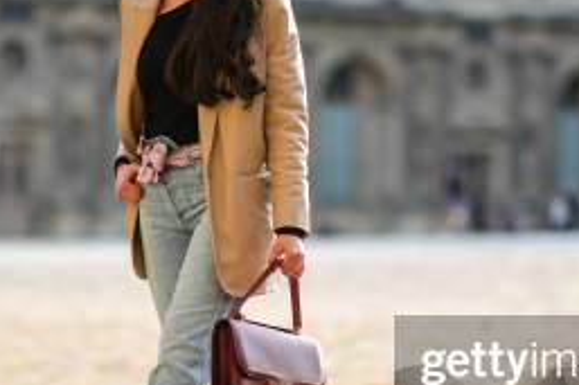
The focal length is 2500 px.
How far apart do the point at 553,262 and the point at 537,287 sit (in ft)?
27.1

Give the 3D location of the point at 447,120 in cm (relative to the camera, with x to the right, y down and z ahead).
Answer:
(345, -158, 5484)

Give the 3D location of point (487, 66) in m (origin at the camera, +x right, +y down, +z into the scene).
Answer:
(4.38, -2.79, 55.36)

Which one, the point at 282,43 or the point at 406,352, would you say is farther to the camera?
the point at 406,352

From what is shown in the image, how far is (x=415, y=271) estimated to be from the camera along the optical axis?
3085cm

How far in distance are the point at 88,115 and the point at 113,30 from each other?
1.85 meters

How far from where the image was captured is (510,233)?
54344mm

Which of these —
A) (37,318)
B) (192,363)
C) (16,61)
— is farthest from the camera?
(16,61)

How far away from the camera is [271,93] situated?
7.18m

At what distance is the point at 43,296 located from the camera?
24454 mm

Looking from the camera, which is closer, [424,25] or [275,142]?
[275,142]

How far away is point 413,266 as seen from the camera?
32.5 metres

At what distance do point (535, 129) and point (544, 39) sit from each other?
2.02 m

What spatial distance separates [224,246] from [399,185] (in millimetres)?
47332

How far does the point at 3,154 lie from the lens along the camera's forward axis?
5007 centimetres

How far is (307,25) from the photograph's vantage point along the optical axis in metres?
53.2

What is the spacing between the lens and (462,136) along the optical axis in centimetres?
5521

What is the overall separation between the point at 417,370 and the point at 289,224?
7425 millimetres

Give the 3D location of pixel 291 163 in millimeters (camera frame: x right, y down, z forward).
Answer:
(6, -83, 7096)

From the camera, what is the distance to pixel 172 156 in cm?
715

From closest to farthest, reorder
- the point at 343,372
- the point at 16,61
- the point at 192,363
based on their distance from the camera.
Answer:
the point at 192,363 → the point at 343,372 → the point at 16,61

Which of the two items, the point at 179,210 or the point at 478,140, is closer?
the point at 179,210

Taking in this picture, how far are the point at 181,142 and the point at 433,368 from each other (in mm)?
6759
